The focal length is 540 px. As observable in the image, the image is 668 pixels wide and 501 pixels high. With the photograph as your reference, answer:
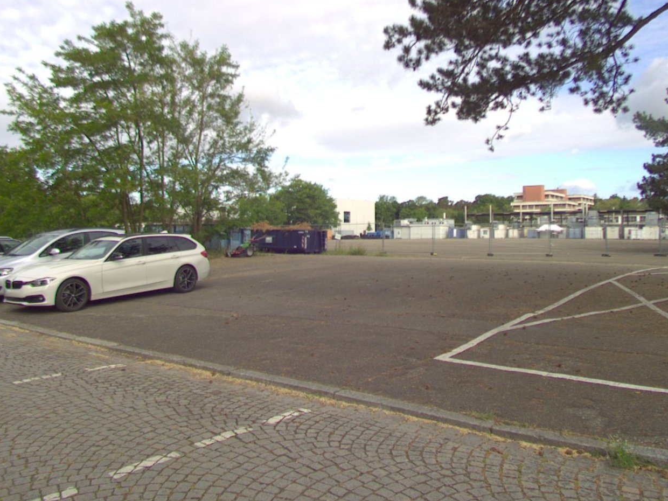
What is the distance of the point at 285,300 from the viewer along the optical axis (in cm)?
1136

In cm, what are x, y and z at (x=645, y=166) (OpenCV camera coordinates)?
(2307, -604, 3995)

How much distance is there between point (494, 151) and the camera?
1220 cm

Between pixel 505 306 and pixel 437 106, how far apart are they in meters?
4.13

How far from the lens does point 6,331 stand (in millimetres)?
9147

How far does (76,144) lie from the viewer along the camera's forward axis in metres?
19.0

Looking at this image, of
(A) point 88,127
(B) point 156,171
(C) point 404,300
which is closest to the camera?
(C) point 404,300

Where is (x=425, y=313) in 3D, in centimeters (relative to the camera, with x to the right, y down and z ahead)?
(162, 107, 958)

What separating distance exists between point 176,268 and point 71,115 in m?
9.14

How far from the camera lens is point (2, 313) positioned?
426 inches

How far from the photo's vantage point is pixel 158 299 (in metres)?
12.0

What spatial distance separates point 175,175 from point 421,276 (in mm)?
13393

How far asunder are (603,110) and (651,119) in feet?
112

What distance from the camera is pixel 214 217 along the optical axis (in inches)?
1030

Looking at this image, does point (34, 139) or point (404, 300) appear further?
point (34, 139)

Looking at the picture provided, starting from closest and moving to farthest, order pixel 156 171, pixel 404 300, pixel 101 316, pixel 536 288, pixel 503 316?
1. pixel 503 316
2. pixel 101 316
3. pixel 404 300
4. pixel 536 288
5. pixel 156 171

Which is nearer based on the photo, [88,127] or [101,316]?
[101,316]

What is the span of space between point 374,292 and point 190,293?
14.5 ft

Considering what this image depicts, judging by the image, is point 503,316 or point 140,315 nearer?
point 503,316

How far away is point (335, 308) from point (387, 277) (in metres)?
5.19

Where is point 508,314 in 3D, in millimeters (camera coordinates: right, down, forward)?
(2918, 1028, 9102)

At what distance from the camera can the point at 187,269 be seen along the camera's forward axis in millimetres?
12905

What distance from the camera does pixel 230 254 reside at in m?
26.8
